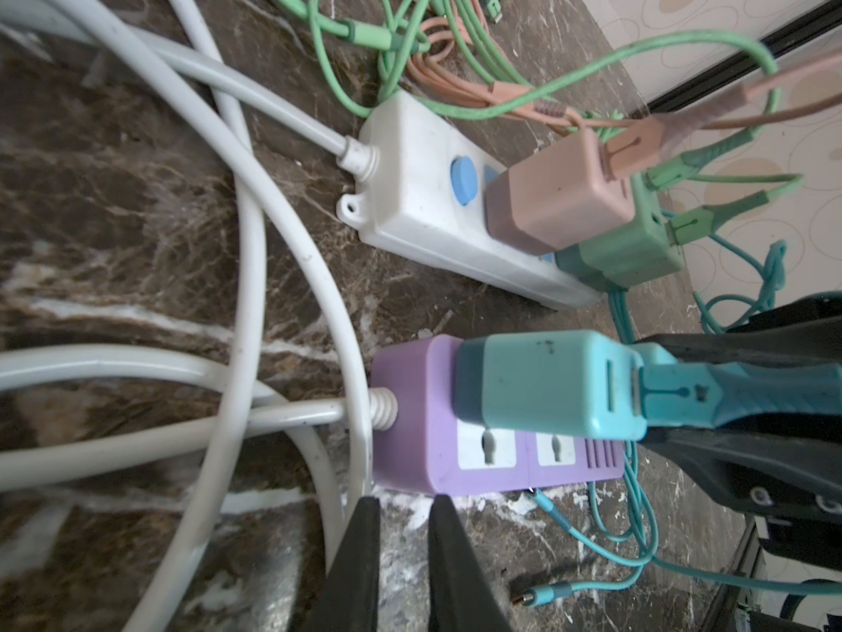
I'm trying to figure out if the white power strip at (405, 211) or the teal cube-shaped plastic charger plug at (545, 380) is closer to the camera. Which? teal cube-shaped plastic charger plug
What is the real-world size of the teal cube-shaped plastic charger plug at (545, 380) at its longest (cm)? 5.2
